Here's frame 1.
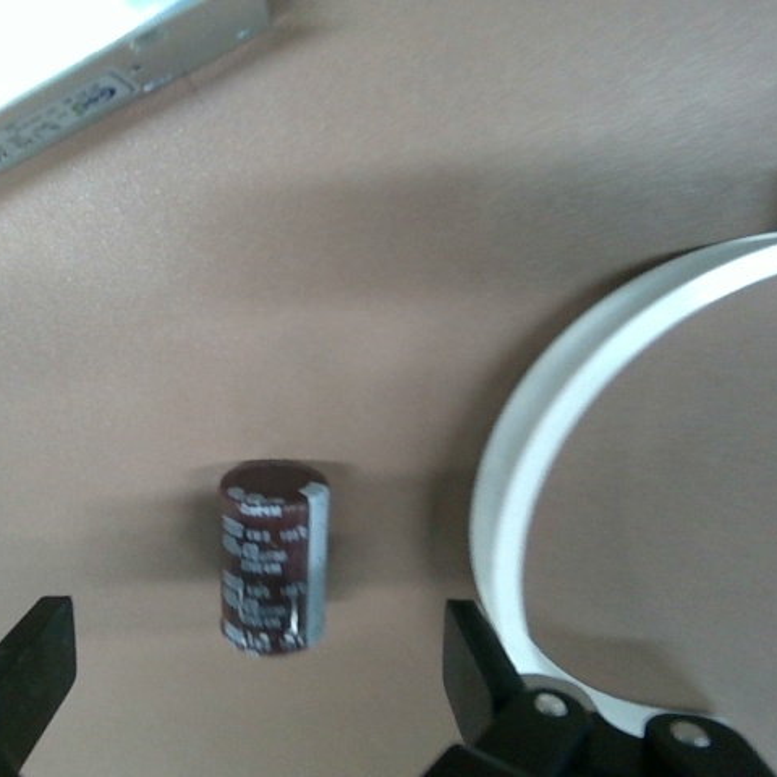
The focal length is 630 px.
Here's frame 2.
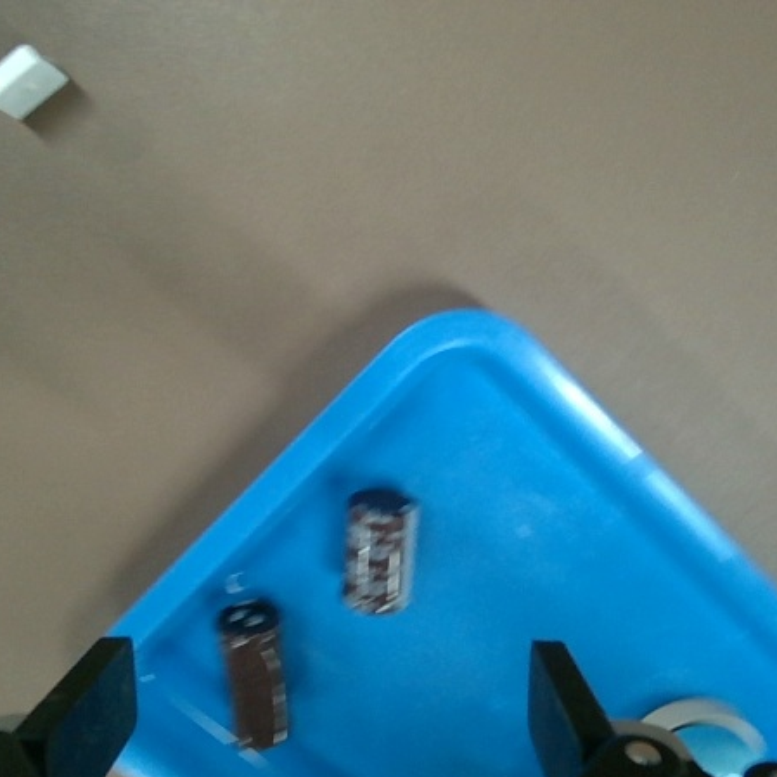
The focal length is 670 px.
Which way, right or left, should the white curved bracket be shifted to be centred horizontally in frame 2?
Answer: right
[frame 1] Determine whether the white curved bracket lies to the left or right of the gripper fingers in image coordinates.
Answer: right
